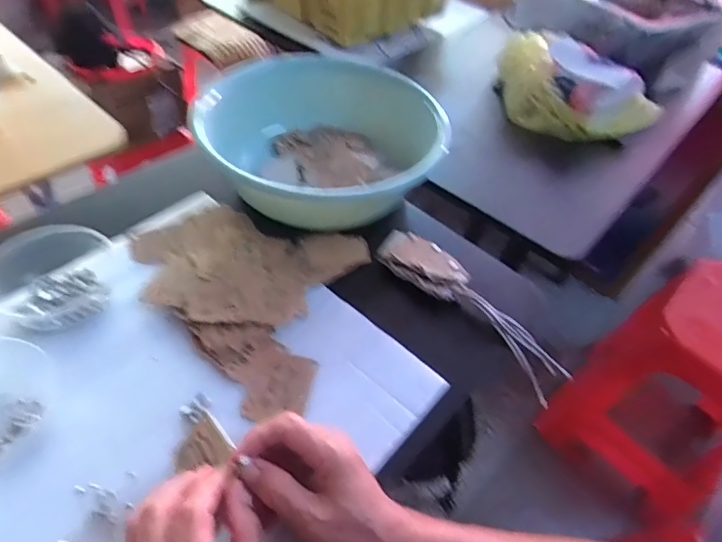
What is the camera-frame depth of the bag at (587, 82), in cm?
81.5
